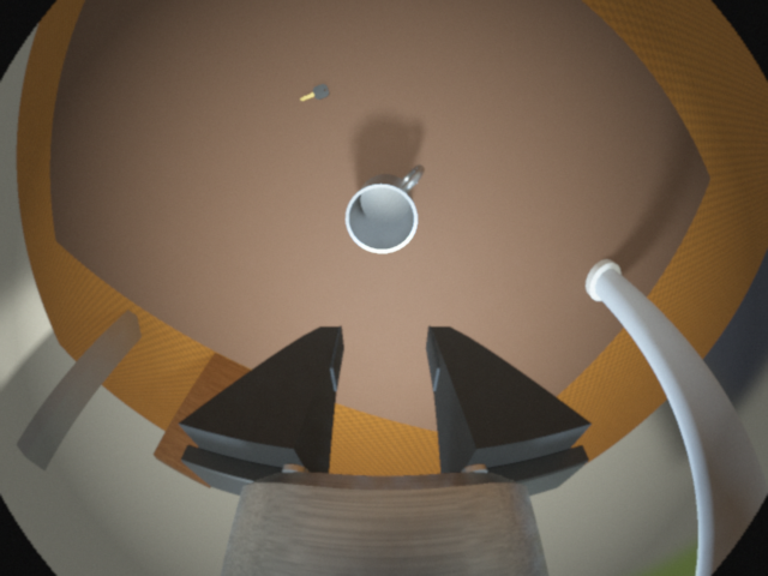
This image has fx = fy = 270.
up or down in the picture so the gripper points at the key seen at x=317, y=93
up
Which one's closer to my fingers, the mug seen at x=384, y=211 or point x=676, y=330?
the mug seen at x=384, y=211
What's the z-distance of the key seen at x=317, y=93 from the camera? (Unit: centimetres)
31.8 cm
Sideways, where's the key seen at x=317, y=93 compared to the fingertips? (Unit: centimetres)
left by 9.9 cm
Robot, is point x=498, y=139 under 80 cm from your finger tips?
yes
